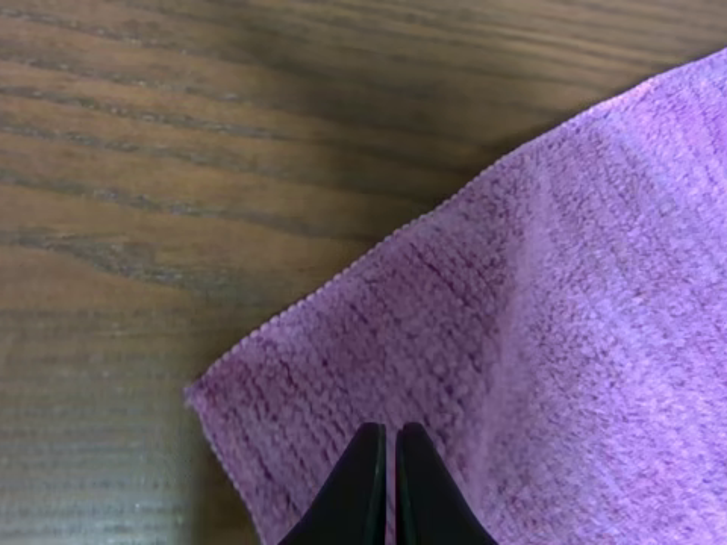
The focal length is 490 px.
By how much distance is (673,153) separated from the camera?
0.508 ft

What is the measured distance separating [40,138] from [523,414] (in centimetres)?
14.4

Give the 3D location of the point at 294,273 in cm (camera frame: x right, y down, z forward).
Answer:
(-1.8, 0.0, 13.1)

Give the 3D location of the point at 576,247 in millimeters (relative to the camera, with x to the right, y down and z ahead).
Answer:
(63, -7, 143)

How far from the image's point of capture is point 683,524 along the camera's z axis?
0.128 metres

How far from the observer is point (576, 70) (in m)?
0.163

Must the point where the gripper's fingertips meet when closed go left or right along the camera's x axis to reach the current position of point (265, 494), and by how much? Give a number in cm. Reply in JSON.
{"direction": "left", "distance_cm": 2.6}

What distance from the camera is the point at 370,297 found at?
13.0 centimetres

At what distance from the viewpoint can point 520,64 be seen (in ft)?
0.525

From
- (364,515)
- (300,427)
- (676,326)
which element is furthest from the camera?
(676,326)

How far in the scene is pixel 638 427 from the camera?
13.3cm

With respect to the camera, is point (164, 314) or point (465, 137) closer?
point (164, 314)

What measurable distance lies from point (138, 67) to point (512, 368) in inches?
5.17

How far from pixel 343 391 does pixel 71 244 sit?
0.076 metres

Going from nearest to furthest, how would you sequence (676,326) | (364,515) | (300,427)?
(364,515)
(300,427)
(676,326)

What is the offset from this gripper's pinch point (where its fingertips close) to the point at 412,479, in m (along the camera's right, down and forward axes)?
(0.003, -0.005, -0.026)

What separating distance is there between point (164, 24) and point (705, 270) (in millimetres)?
178

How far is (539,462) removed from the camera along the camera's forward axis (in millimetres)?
127

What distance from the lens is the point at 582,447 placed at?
0.130 meters

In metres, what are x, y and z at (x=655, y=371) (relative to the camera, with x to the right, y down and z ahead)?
(0.084, 0.029, 0.137)

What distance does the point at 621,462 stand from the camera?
130 mm

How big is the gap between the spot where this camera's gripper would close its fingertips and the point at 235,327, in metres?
0.051

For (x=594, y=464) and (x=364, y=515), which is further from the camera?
(x=594, y=464)

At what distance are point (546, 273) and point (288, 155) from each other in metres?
0.081

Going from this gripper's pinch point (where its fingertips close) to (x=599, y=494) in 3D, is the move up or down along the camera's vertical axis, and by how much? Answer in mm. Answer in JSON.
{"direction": "down", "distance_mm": 25}

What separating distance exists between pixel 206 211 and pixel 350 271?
0.134 feet

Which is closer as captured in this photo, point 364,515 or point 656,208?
point 364,515
